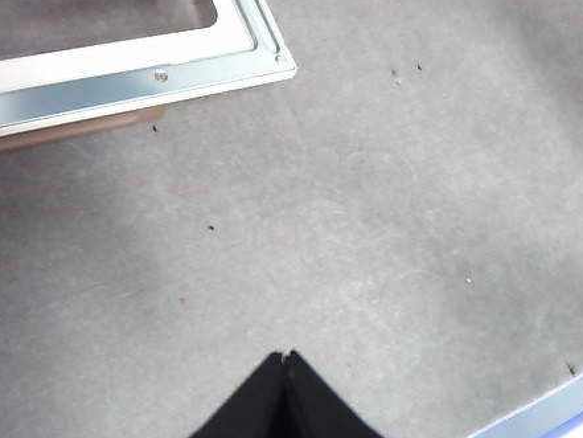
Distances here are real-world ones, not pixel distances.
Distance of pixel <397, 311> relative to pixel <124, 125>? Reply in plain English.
roughly 212 millimeters

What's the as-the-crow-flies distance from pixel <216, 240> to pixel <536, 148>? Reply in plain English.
Approximately 279 millimeters.

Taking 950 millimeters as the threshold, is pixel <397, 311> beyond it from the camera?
no

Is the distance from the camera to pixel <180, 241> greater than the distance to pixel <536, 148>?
no

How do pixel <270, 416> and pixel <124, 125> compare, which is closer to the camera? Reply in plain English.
Should be pixel <270, 416>.

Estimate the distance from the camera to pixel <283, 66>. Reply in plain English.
378 millimeters, roughly.

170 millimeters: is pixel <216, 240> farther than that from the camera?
yes

